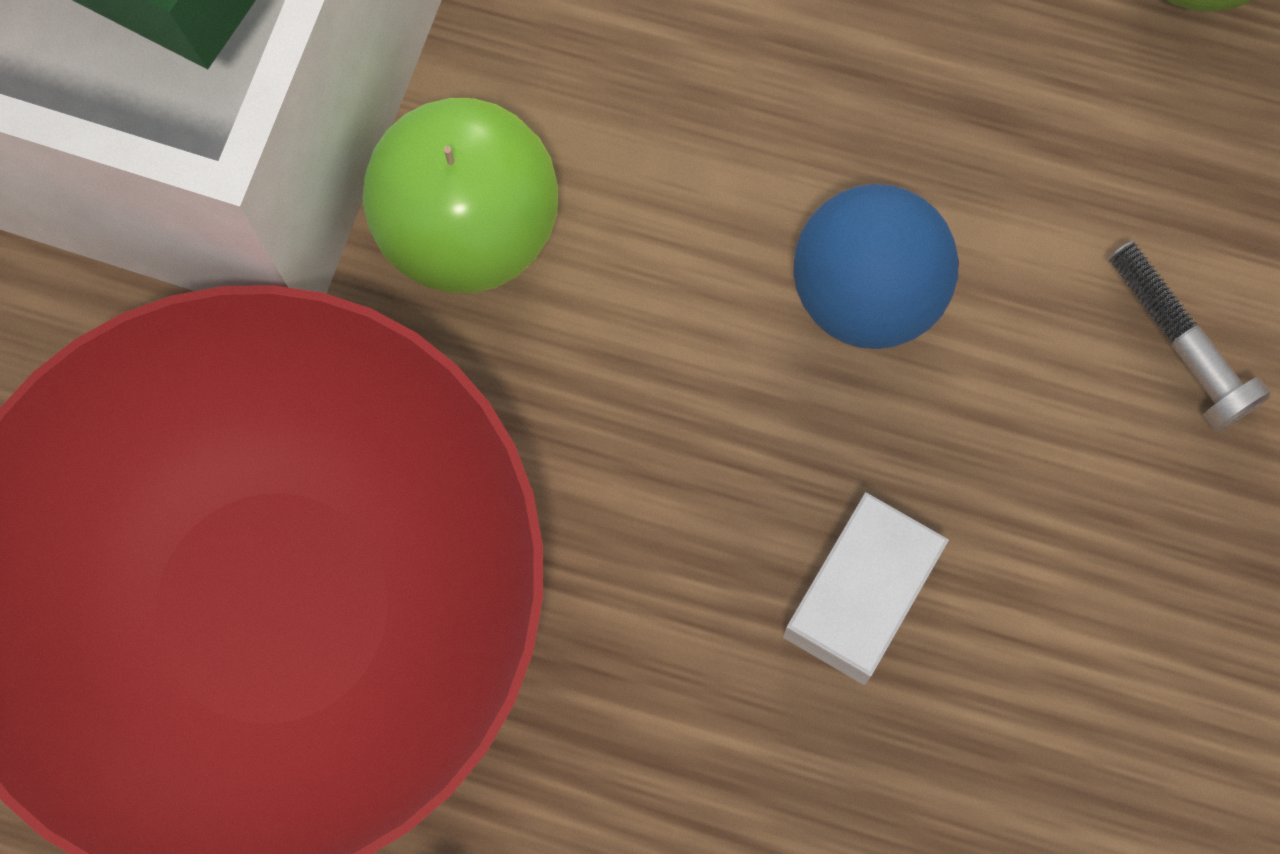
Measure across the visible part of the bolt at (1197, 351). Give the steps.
Actual size ≈ 7.3 cm
Edges: (1120, 248), (1245, 415)
Size in the image = sqrt((1245 - 1120)^2 + (415 - 248)^2) = 209 px
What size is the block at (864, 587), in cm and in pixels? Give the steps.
Actual size ≈ 5.6 cm
Edges: (823, 661), (905, 516)
Size in the image = sqrt((905 - 823)^2 + (661 - 516)^2) = 167 px
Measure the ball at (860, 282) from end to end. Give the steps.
Actual size ≈ 5.5 cm
Edges: (818, 325), (934, 208)
Size in the image = sqrt((934 - 818)^2 + (325 - 208)^2) = 165 px
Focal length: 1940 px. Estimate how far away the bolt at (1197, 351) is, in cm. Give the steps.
Distance = focal length * actual size / size in the image = 1940 * 7.3 / 209 = 67.8 cm
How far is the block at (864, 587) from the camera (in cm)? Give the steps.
Distance = focal length * actual size / size in the image = 1940 * 5.6 / 167 = 65.1 cm
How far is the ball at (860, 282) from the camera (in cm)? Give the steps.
Distance = focal length * actual size / size in the image = 1940 * 5.5 / 165 = 64.7 cm
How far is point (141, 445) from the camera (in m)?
0.669
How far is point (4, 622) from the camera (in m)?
0.640
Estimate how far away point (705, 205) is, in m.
0.708
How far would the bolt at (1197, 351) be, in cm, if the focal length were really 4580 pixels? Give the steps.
Distance = focal length * actual size / size in the image = 4580 * 7.3 / 209 = 160.0 cm
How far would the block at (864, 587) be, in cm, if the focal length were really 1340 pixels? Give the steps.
Distance = focal length * actual size / size in the image = 1340 * 5.6 / 167 = 44.9 cm
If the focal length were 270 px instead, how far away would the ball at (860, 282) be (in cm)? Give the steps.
Distance = focal length * actual size / size in the image = 270 * 5.5 / 165 = 9.0 cm
